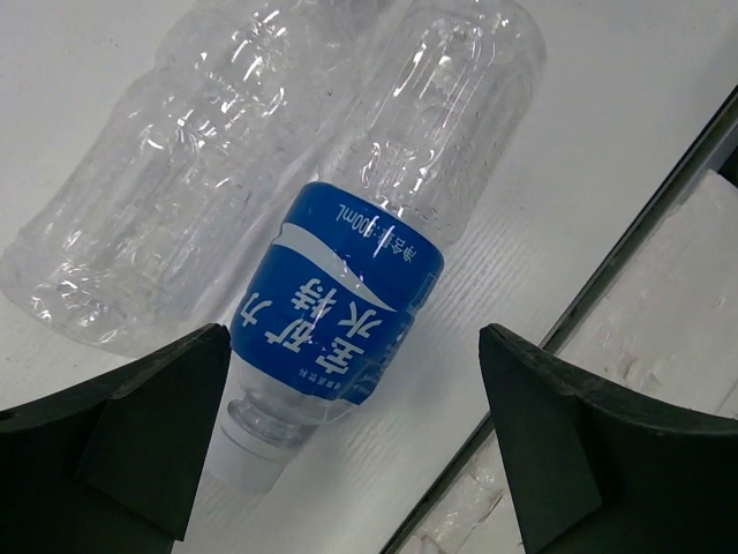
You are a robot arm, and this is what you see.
A horizontal scan of the image sees the black rail at (629, 248) before the blue label at (340, 312). At which edge, right or left, does the scan finish?
Left
If the camera photo were rotated 360 degrees, which side of the blue label at (340, 312) would the black rail at (629, 248) appear on: left or right?
Right
Suppose a depth sensor read the black rail at (629, 248) as exactly as far away as the blue label at (340, 312), and the reading for the blue label at (340, 312) was accurate. Was the reading for the black rail at (629, 248) too low or too high?
Too low
Stretching a string straight from the camera to each, which of the black rail at (629, 248) or the blue label at (340, 312) needs less string?
The blue label
